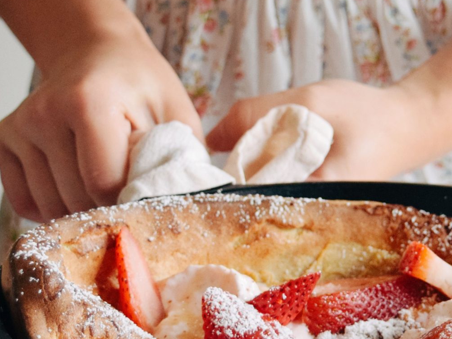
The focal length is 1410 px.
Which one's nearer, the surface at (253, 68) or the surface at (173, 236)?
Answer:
the surface at (173, 236)
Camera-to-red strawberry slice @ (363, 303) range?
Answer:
approximately 53.8 centimetres
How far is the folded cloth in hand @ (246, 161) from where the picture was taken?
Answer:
approximately 61.3 centimetres
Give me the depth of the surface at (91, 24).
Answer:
approximately 68.1 centimetres
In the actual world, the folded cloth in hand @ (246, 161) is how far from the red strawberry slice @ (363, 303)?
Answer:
approximately 10.7 centimetres
